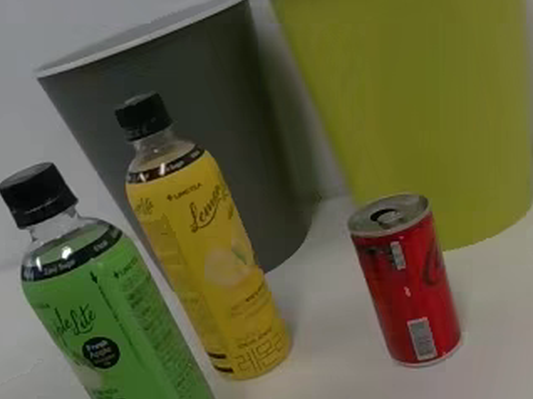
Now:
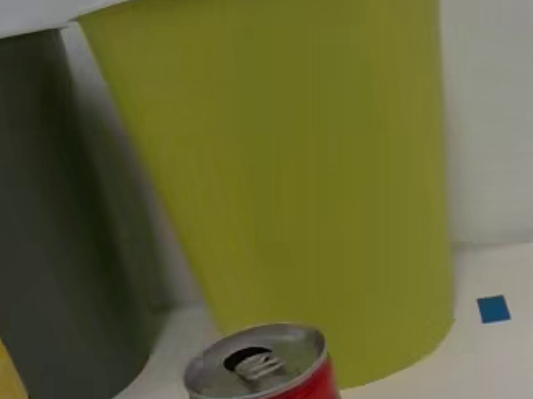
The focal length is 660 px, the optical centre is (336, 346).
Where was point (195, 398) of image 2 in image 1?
[354, 234]
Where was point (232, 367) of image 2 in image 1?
[375, 219]
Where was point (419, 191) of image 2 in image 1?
[502, 105]
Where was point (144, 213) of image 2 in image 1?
[301, 127]
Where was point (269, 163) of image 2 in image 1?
[396, 91]
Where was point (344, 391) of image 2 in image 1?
[447, 252]
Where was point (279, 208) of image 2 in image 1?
[402, 122]
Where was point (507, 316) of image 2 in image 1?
out of view
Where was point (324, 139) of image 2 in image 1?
[433, 73]
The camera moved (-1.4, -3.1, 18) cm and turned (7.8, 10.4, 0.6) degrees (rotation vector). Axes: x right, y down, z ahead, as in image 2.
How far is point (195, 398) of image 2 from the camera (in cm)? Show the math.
Match in image 1: (354, 234)
Lens distortion: small
Without the rotation = (354, 234) rotated by (-7.8, -10.4, -0.6) degrees = (233, 325)
Shift in y = 325 - 398 = -73 px
Pixels from centre = 325 - 346 = -21 px
Depth = (focal length * move down - pixels from centre * move ahead) / shift = (660 * (-3.1) - (-21) * 18) / (-73) = (-2046 - (-378)) / (-73) = -1668 / (-73) = 22.8 cm
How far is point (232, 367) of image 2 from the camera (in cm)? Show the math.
Match in image 1: (375, 219)
Lens distortion: small
Without the rotation = (375, 219) rotated by (-7.8, -10.4, -0.6) degrees = (254, 310)
Shift in y = 310 - 367 = -57 px
Pixels from centre = 310 - 346 = -36 px
Depth = (focal length * move down - pixels from centre * move ahead) / shift = (660 * (-3.1) - (-36) * 18) / (-57) = (-2046 - (-648)) / (-57) = -1398 / (-57) = 24.5 cm
